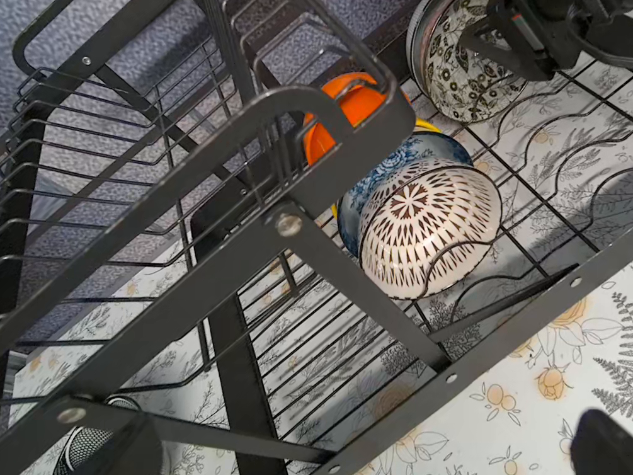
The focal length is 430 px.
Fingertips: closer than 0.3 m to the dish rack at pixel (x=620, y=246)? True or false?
True.
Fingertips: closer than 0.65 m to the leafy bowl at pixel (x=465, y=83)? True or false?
True.
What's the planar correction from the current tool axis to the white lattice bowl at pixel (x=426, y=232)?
Right 0.048 m and down 0.083 m.
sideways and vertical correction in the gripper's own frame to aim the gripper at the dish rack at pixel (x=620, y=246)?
Right 0.158 m and down 0.058 m.
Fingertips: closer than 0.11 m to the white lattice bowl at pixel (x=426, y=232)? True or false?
False.
